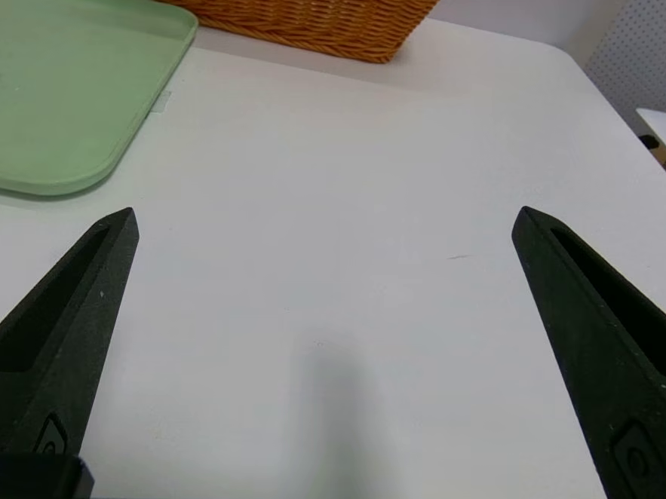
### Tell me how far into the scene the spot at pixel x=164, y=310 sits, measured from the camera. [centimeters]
About 21.0 cm

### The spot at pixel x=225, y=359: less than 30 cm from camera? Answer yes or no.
Yes

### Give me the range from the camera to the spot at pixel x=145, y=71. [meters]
About 0.347 m

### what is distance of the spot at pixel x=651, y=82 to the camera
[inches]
About 44.0 in

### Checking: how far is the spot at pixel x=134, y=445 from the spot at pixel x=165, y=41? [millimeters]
About 336 mm

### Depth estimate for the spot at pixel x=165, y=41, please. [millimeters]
About 389 mm

